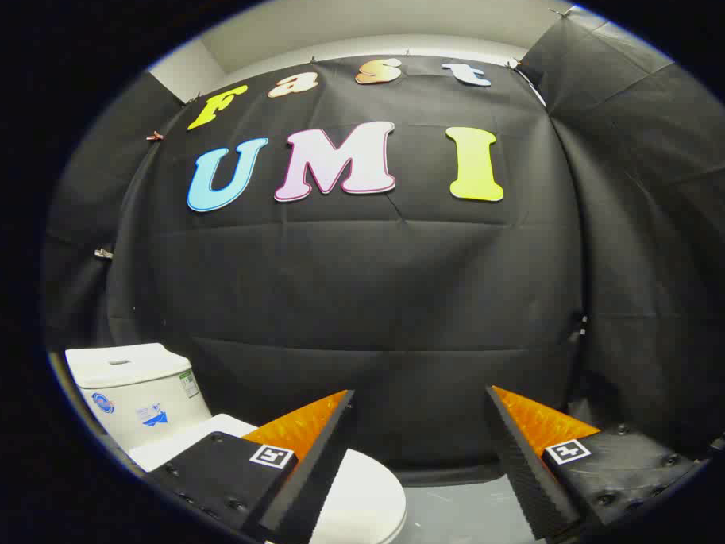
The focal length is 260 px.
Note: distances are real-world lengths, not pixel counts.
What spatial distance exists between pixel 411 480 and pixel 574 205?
3.719 ft

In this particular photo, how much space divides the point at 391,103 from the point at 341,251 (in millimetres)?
645

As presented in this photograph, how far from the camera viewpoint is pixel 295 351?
25.58 inches

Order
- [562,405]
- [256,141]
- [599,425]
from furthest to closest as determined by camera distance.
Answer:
[256,141] → [562,405] → [599,425]

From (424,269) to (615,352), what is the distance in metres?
0.599

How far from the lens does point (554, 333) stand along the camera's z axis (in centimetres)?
57.3

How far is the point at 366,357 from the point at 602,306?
0.678 m

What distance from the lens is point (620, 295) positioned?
42.2 cm

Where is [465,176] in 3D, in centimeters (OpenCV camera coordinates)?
(28.7, -32.8, 67.5)

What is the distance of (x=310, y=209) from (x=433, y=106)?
0.602 meters

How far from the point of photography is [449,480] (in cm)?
51.6

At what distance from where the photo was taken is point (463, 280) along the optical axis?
633 mm

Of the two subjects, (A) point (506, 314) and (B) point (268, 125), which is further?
(B) point (268, 125)

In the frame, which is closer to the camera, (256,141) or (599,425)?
(599,425)

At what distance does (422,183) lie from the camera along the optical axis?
68.6 centimetres

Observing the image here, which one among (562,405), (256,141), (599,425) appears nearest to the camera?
(599,425)

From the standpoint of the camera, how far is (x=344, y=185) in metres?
0.713

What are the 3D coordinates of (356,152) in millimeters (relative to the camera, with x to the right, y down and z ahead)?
(-39, -420, 725)

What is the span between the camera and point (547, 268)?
0.603 m

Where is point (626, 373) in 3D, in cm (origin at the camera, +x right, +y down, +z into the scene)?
(64.1, 29.4, 34.0)

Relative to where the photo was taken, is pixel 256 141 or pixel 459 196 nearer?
pixel 459 196

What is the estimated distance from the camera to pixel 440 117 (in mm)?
713

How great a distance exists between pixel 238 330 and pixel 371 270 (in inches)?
16.98
